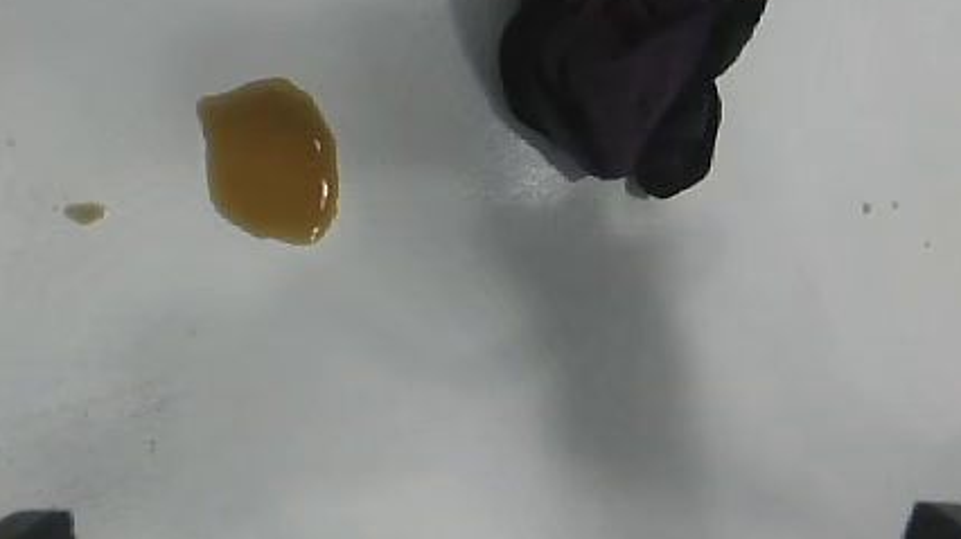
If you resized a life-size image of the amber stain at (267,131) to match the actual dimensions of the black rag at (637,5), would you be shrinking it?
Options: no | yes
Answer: no
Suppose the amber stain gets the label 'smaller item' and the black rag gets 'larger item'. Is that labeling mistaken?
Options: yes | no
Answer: no
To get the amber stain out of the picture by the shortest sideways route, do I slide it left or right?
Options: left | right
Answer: left
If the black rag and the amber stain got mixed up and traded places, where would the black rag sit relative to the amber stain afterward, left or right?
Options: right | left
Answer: left
